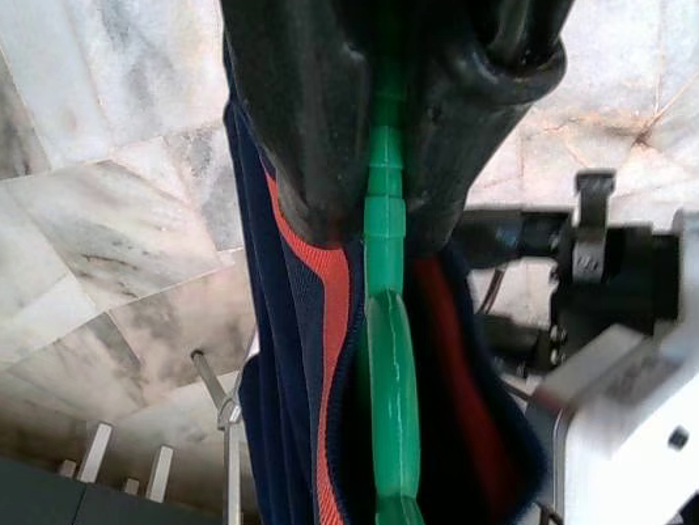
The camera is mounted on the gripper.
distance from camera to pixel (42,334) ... 117.4 cm
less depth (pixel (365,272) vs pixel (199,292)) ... Pixel (365,272)
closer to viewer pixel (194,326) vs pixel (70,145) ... Pixel (70,145)
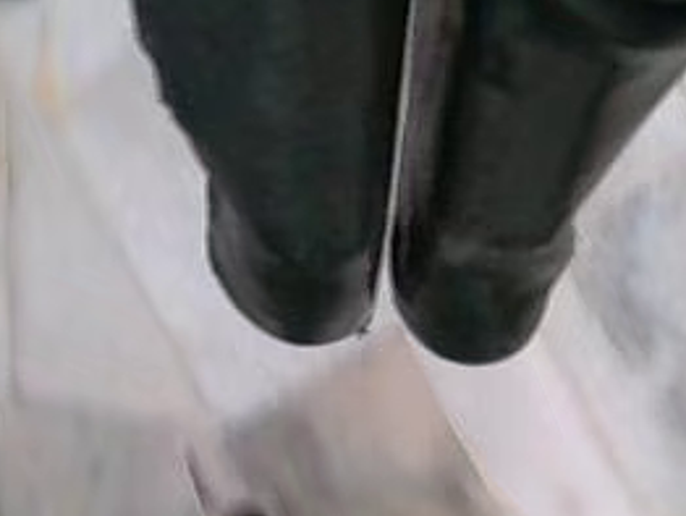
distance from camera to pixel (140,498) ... 104.9 cm
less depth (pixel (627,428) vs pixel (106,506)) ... Pixel (627,428)
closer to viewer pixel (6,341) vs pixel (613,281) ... Pixel (613,281)
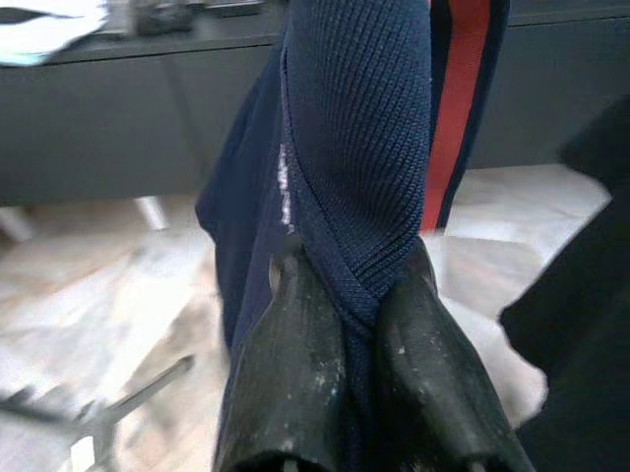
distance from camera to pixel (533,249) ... 99.4 cm
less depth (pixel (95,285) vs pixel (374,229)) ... Pixel (374,229)
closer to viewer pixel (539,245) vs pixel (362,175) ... Pixel (362,175)
